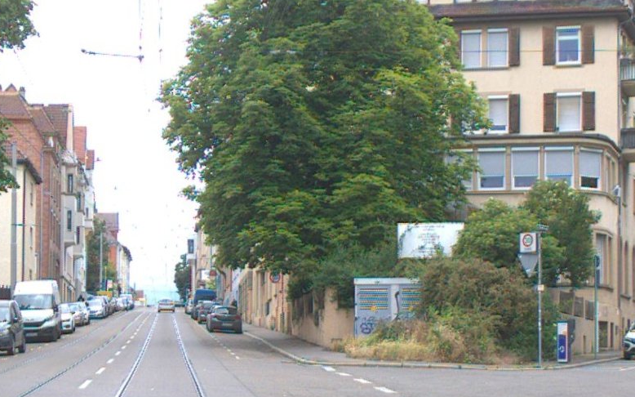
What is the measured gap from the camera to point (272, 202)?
2024 inches

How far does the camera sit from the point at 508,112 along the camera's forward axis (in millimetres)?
68476

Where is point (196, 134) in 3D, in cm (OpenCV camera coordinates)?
(-510, -258, 5557)

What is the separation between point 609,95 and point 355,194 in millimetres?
21909

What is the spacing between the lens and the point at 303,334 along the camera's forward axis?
57186mm

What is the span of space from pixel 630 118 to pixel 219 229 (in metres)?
26.5

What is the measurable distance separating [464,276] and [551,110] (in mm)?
25859

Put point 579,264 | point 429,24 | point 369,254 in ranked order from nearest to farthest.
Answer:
point 369,254 → point 579,264 → point 429,24

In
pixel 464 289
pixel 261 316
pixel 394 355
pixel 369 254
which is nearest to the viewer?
pixel 394 355

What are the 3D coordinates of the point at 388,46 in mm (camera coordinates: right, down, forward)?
(2892, -5912, 54891)

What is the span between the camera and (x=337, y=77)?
5728cm

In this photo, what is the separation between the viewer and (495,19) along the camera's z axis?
225 ft

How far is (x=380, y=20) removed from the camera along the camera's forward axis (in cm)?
5376

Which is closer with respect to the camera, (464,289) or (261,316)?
(464,289)

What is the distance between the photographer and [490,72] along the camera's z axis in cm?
6869

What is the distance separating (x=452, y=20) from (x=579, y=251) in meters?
21.1

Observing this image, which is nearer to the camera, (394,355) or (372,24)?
(394,355)

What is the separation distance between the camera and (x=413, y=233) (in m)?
49.3

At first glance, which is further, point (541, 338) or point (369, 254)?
point (369, 254)

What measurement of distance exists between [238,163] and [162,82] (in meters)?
8.13

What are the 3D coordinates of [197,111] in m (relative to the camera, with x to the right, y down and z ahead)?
(-5.23, -3.59, 57.36)

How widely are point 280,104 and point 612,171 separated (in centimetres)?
2045

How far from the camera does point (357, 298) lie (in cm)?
4663
